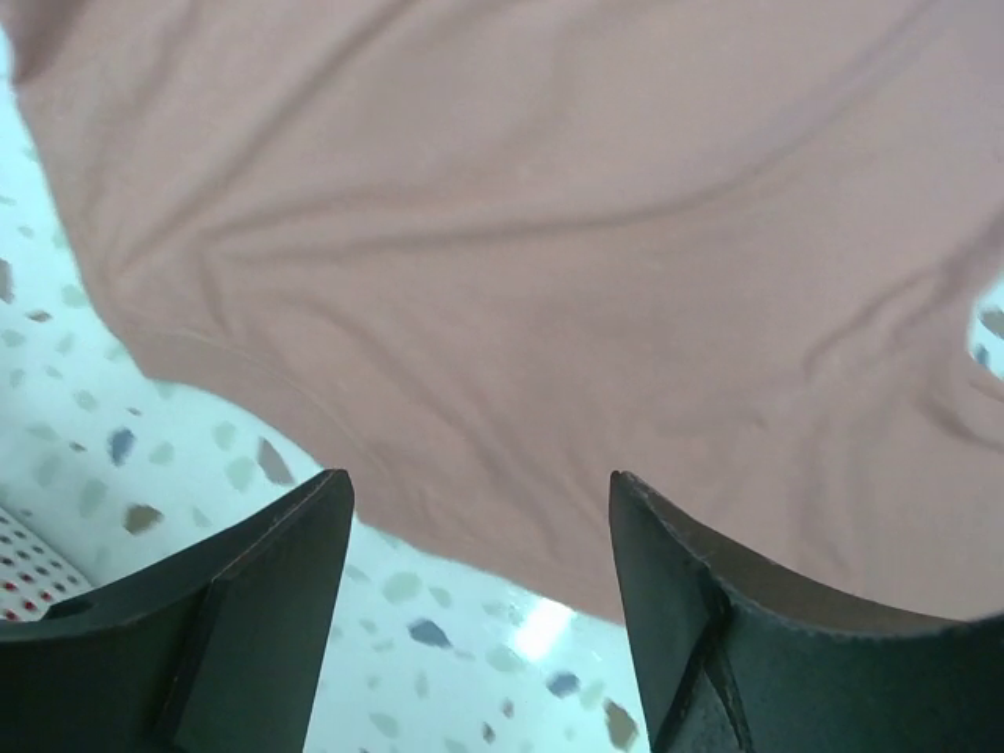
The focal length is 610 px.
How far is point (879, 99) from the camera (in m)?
0.31
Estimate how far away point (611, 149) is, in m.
0.31
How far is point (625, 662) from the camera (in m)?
0.31
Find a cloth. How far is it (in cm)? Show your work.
Position in the image: (507, 251)
Edge pixels: (98, 309), (970, 309)
Span in the image = 970 - 98 = 872 px
True span ≈ 44.4 cm
Distance = focal length * true span / span in the image = 610 * 44.4 / 872 = 31.1 cm
